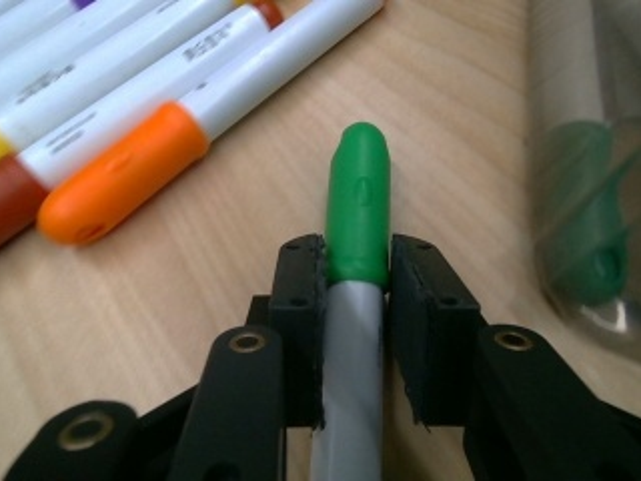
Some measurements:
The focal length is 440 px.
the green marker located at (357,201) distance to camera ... 94 millimeters
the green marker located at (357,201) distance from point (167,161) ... 55 millimeters
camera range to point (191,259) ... 117 millimeters
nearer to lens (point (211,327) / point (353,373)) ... point (353,373)
